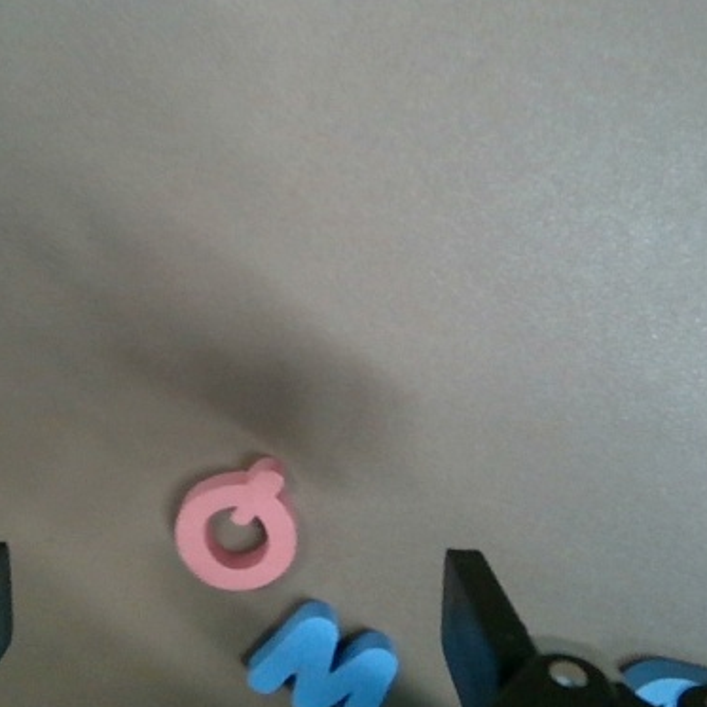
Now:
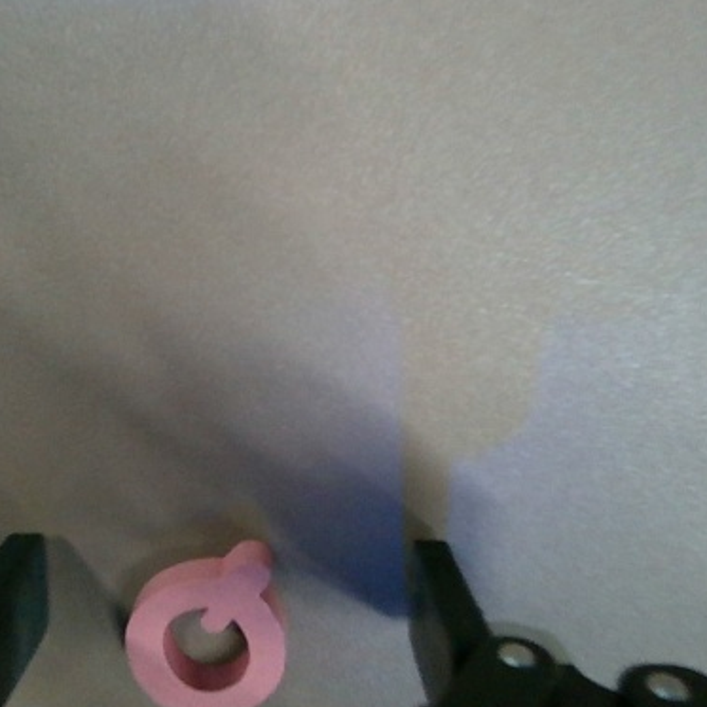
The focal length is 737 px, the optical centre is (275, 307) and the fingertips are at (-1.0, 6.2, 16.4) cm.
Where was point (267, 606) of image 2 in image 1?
[281, 505]
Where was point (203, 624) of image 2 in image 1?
[234, 519]
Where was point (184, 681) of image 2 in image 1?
[221, 562]
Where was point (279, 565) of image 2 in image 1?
[290, 474]
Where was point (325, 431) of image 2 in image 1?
[323, 373]
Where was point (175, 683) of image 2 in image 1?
[213, 563]
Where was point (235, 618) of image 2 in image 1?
[258, 514]
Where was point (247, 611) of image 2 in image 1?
[266, 509]
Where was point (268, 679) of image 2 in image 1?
[283, 559]
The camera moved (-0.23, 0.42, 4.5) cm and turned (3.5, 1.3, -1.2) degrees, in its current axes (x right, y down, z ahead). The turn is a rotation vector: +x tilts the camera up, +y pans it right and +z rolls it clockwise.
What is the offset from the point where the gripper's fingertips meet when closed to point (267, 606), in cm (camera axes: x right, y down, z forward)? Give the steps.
Same point in image 1: (281, 505)
Lens distortion: small
With the camera's turn undone = (281, 505) rotated by (-3.5, -1.3, 1.2) degrees = (260, 554)
Disparity in y = 554 - 606 = -52 px
Pixels from centre = 554 - 307 = 247 px
Depth = (focal length * move down - pixels from centre * move ahead) / disparity = (737 * 0.42 - 247 * 4.5) / (-52) = (309.54 - 1111.5) / (-52) = -801.96 / (-52) = 15.4 cm
Right of the camera = (x - centre x) * depth / focal length = (267 - 275) * 15.4 / 737 = -0.2 cm
Down from the camera = (y - centre y) * depth / focal length = (606 - 307) * 15.4 / 737 = 6.2 cm
From the fingertips = (right, down, depth) - fingertips = (-0.2, 6.2, 15.4) - (-1.0, 6.2, 16.4) = (0.8, 0.0, -1.0) cm
Between the fingers? yes
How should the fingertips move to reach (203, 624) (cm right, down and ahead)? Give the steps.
Same point in image 1: (234, 519)
Lens distortion: small
With the camera's turn undone = (234, 519) rotated by (-3.5, -1.3, 1.2) degrees = (211, 568)
Disparity in y = 568 - 624 = -56 px
Pixels from centre = 568 - 307 = 261 px
Depth = (focal length * move down - pixels from centre * move ahead) / disparity = (737 * 0.42 - 261 * 4.5) / (-56) = (309.54 - 1174.5) / (-56) = -864.96 / (-56) = 15.4 cm
Right of the camera = (x - centre x) * depth / focal length = (203 - 275) * 15.4 / 737 = -1.5 cm
Down from the camera = (y - centre y) * depth / focal length = (624 - 307) * 15.4 / 737 = 6.6 cm
From the fingertips = (right, down, depth) - fingertips = (-1.5, 6.6, 15.4) - (-1.0, 6.2, 16.4) = (-0.5, 0.4, -1.0) cm
Between the fingers? yes
